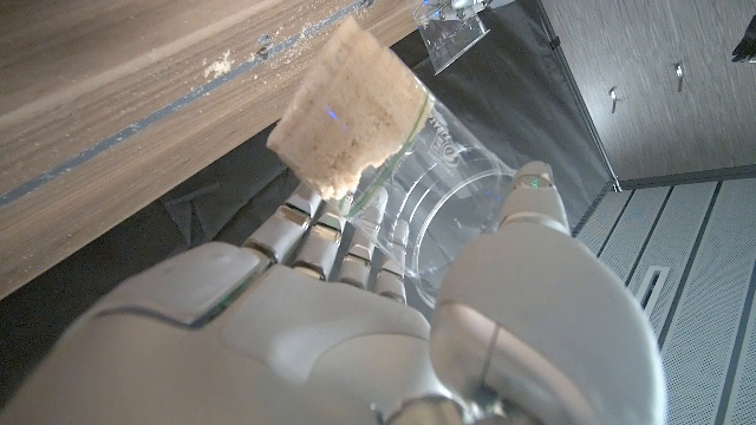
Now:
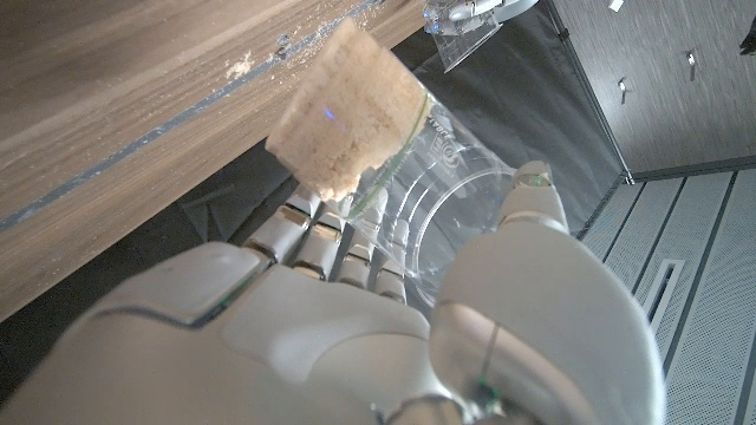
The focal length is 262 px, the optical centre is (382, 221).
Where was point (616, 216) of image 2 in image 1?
[605, 223]
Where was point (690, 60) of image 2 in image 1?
[678, 72]
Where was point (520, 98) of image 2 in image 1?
[511, 104]
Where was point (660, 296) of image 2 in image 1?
[646, 303]
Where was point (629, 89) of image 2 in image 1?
[619, 98]
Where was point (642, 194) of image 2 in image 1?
[630, 201]
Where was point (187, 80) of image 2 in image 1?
[161, 78]
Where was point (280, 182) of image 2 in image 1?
[267, 182]
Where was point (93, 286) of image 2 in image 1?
[70, 284]
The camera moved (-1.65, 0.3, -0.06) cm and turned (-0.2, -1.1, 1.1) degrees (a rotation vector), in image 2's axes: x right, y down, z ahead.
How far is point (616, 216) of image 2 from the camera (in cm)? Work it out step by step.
In image 1: (605, 223)
Lens distortion: small
With the camera's turn undone = (605, 223) rotated by (0.2, 1.1, -1.1) degrees = (614, 218)
Parallax in x = 614 − 616 = -2 px, too small to triangulate
Depth by eye ≈ 184.9 cm
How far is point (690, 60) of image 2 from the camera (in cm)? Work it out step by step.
In image 1: (678, 72)
Lens distortion: small, but non-square pixels can throw off triangulation
Depth by eye ≈ 146.1 cm
